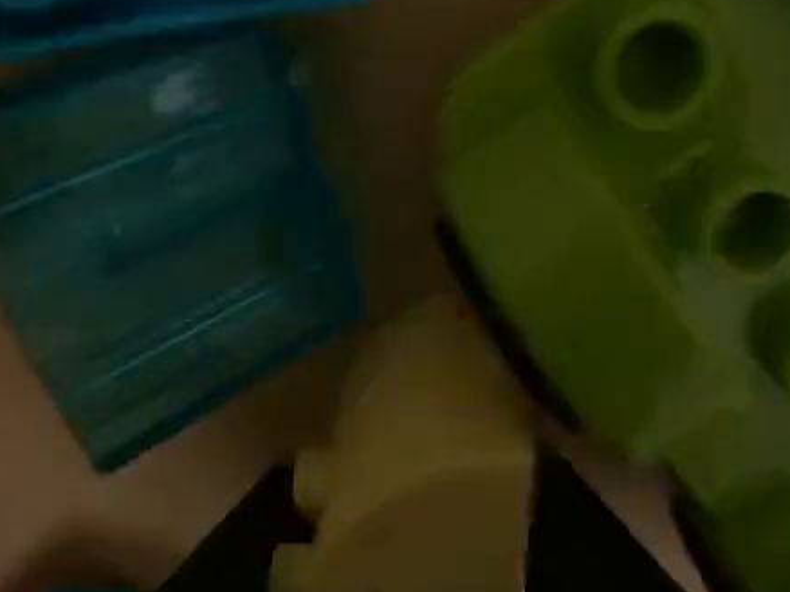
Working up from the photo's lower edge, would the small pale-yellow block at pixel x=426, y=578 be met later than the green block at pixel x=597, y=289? no
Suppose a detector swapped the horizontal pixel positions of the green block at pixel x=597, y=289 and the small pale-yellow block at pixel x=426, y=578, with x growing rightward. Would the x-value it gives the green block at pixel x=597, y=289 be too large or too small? too small
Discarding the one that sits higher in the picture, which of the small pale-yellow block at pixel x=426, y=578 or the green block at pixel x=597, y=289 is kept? the small pale-yellow block
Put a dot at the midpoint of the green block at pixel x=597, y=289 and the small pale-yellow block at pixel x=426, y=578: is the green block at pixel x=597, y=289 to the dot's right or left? right
